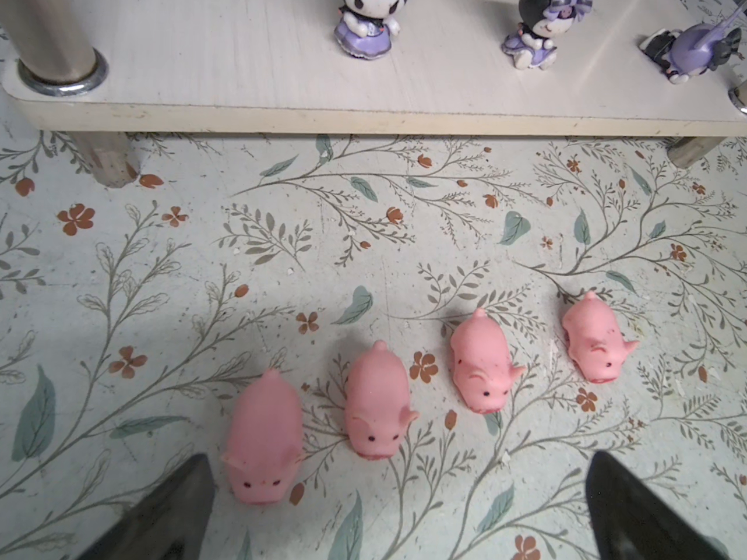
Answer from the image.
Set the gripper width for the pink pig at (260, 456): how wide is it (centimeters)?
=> 3.1
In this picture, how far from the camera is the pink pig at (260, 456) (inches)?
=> 6.2
